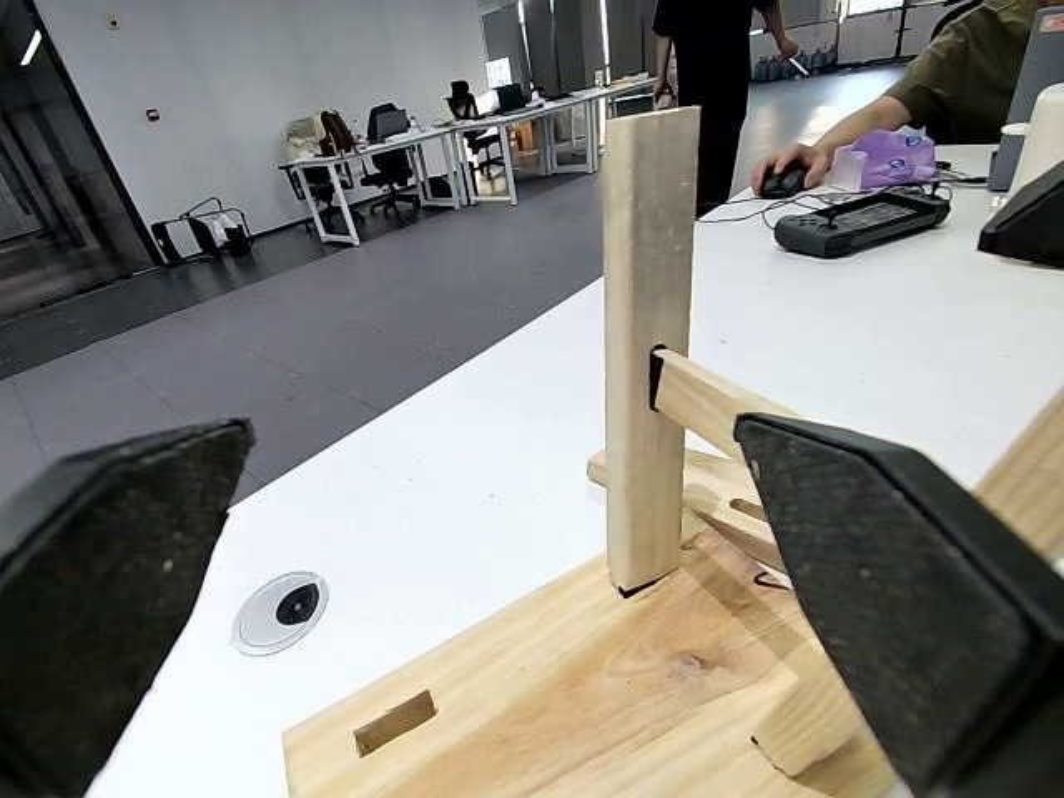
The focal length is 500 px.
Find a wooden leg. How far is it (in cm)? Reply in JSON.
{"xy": [652, 148], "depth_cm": 17.0}
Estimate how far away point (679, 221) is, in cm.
18.5
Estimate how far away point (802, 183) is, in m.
0.911
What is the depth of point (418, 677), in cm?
24.8
